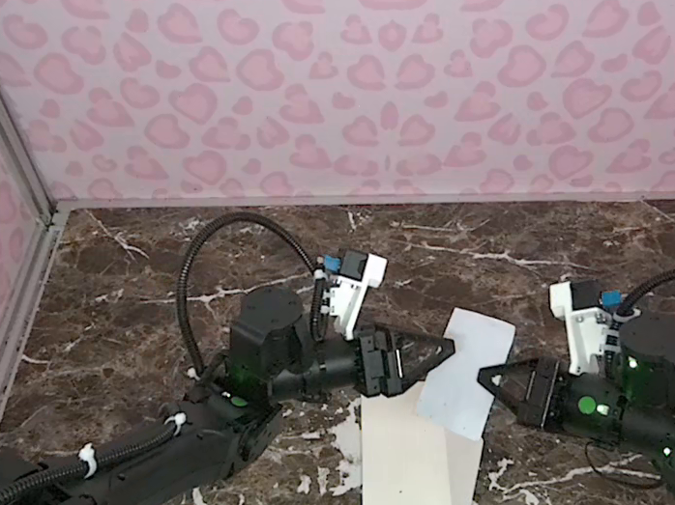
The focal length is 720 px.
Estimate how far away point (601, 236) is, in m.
1.18
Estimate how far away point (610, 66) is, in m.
1.08
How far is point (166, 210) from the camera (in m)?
1.24
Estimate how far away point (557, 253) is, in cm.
115.8
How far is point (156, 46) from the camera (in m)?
1.05
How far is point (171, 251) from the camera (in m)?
1.17
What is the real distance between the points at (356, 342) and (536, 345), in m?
0.43
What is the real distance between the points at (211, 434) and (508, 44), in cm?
72.8
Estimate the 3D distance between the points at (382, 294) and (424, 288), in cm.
6.7
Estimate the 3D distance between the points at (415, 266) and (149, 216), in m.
0.46
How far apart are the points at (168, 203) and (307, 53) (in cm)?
38.2
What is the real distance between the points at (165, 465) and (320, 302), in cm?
22.6
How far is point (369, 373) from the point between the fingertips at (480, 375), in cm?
11.8
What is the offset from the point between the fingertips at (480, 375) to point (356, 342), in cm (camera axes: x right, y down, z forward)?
-12.6, -3.6, -2.4
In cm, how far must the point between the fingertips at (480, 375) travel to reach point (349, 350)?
13.6
